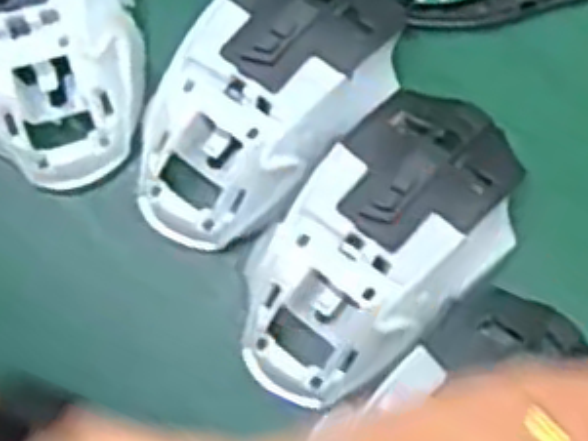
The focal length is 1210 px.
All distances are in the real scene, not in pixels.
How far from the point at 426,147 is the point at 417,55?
0.157 feet

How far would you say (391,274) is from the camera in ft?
1.295

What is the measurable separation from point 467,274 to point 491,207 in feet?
0.079

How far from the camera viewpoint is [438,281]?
1.306ft

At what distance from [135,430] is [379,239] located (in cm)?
11.5

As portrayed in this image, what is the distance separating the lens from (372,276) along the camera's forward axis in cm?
39.7

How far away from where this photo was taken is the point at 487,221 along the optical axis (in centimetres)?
40.9

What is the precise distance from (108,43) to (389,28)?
0.100m

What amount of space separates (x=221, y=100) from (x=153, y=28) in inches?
2.78

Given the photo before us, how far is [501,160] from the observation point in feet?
1.362

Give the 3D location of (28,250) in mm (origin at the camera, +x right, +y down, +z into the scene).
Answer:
(-107, 12, 509)

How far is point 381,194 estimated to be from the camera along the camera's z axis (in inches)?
15.57

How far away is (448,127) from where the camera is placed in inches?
16.40

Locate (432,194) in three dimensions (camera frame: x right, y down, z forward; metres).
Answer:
(0.046, -0.009, 0.397)

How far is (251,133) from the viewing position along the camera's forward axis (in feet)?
1.360

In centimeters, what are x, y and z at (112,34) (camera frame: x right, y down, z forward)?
(-6.4, -6.7, 44.0)

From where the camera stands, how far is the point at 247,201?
1.391ft

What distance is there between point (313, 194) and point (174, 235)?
0.200ft
